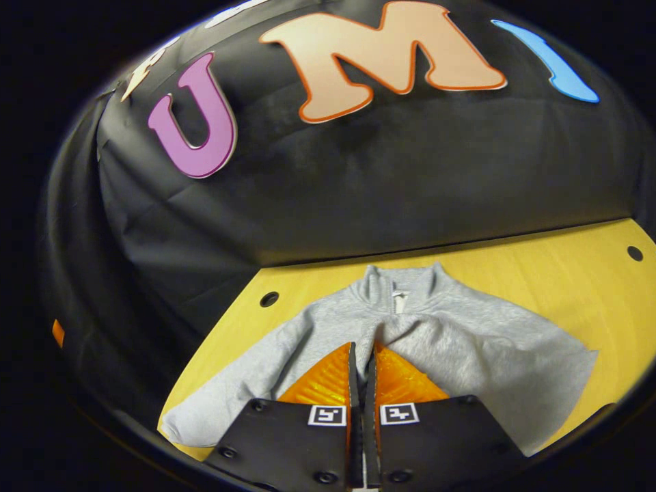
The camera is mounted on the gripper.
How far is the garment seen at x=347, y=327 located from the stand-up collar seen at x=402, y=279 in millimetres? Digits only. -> 145
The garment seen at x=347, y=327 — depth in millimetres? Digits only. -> 325
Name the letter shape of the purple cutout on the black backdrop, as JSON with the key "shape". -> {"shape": "U"}
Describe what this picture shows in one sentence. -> A gripper with orange fingers reaches toward a grey sweatshirt laid on a yellow table, in front of a black cloth backdrop with large colourful letters on it.
